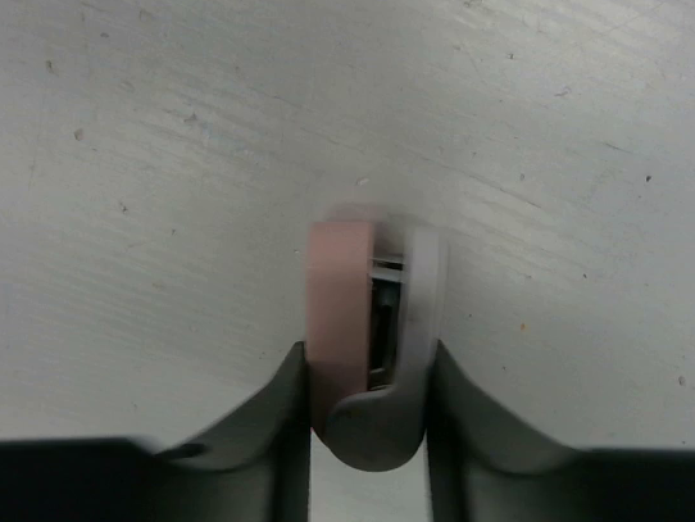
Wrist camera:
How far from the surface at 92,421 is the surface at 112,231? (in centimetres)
Around 7.1 cm.
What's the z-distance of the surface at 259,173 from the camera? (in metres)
Around 0.132 m.
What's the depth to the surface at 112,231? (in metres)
Around 0.141 m.
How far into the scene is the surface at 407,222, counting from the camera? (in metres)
Around 0.134 m.
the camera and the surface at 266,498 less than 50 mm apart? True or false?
False.
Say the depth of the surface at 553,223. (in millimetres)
Around 131 mm.
